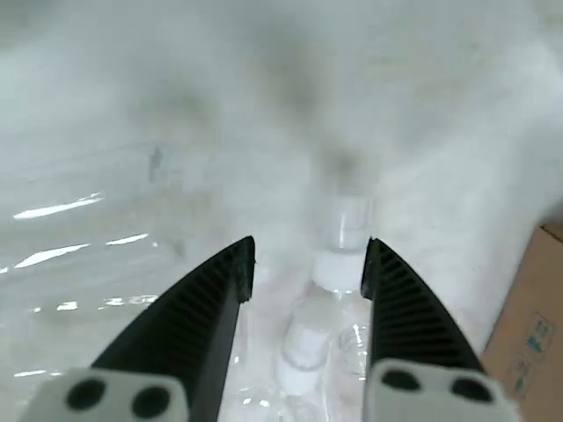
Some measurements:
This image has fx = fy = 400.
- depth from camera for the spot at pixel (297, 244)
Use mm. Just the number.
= 182
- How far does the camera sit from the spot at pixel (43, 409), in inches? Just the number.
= 2.7
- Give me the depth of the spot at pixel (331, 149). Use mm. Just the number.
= 166
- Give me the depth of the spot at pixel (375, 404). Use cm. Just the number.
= 7.2
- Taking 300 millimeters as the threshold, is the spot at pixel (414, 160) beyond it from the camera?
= Nope
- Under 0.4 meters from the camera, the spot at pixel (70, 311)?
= Yep
